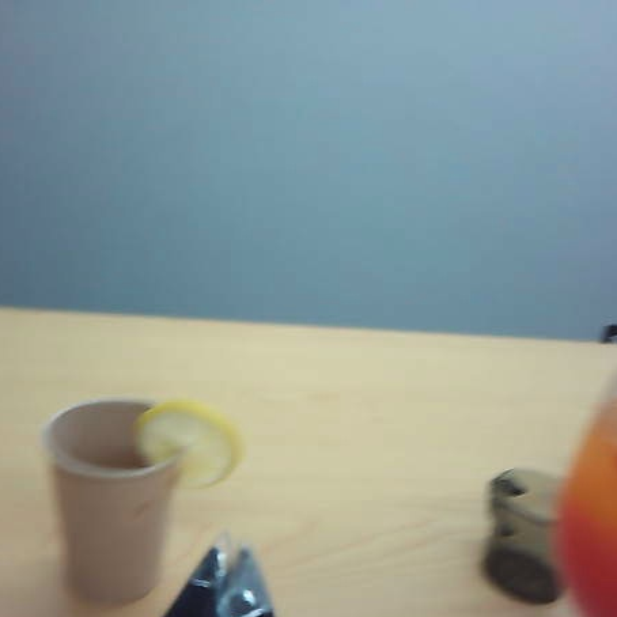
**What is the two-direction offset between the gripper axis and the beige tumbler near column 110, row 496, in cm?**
7.7 centimetres left / 13.7 centimetres down.

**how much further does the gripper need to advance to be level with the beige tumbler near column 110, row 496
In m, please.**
0.156 metres.

